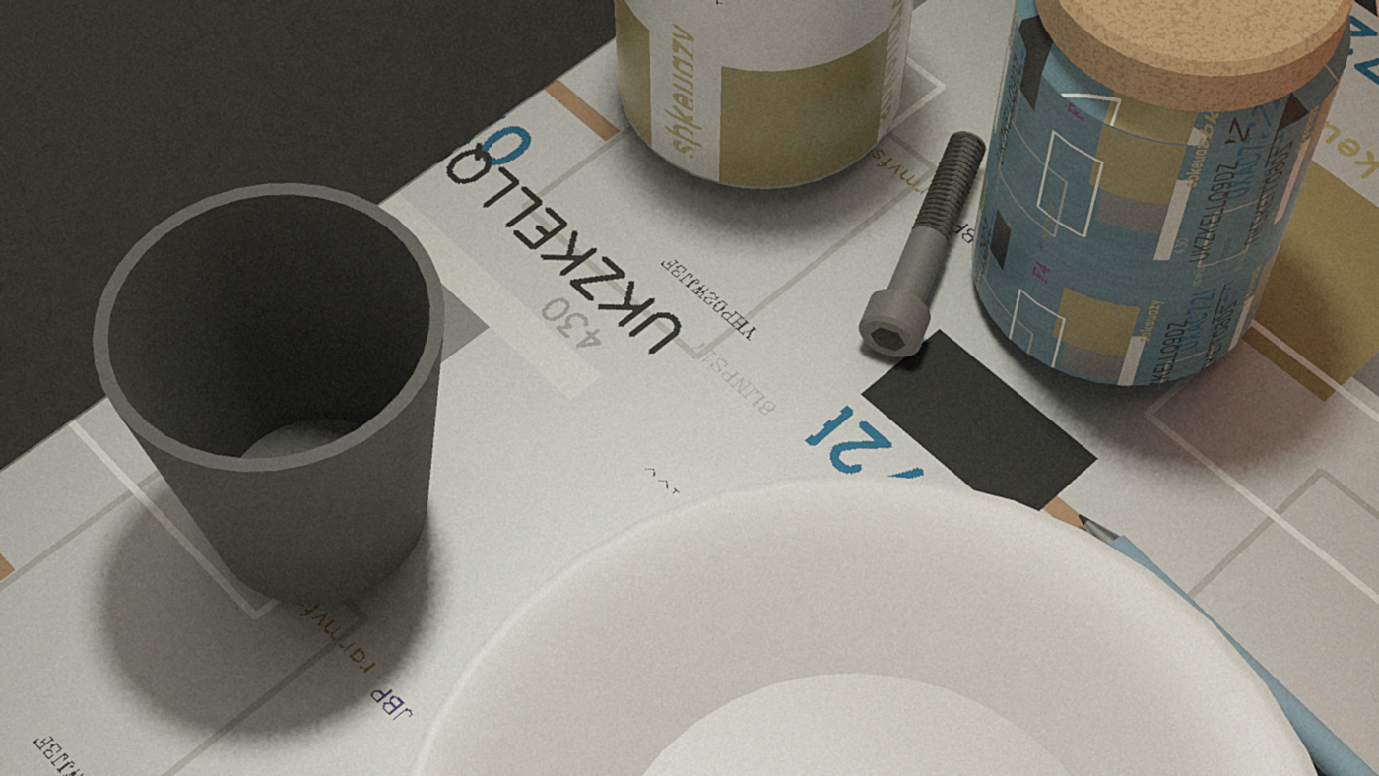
Q: Report the depth value at the cup located at x=283, y=373. No need to be exact.
A: Approx. 21 in
Q: What's the camera depth reading for the bolt located at x=923, y=253? No need to be exact.
A: Approx. 22 in
Q: Judging from the image, how far is the bolt located at x=923, y=253 from pixel x=478, y=25? No need to be exact.
A: Approx. 22 in
Q: How much is the distance from pixel x=1272, y=225 to the cup located at x=283, y=373? No need to be exact.
A: Approx. 9 in
Q: How far does pixel x=1272, y=225 lie from the point of view of this shot? No need to be exact.
A: Approx. 20 in
Q: Report the depth value at pixel x=1067, y=296. No need to be exact.
A: Approx. 21 in
Q: Which is the far one, pixel x=977, y=258 or pixel x=478, y=25?
A: Pixel x=478, y=25
